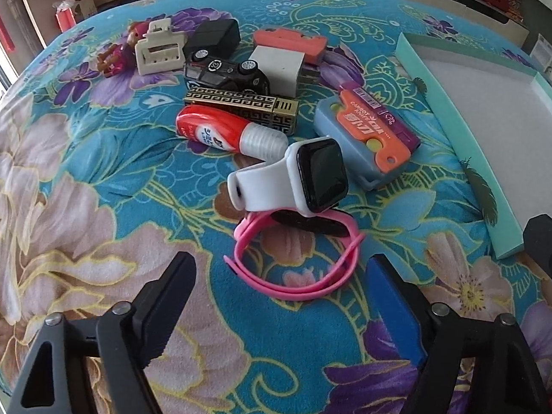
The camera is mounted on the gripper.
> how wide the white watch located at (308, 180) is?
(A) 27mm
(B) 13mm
A
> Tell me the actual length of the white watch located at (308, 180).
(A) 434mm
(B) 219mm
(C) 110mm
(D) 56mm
D
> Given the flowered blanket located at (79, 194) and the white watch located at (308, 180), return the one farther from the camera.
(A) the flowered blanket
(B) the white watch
A
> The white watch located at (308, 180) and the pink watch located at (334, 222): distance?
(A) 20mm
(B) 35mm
B
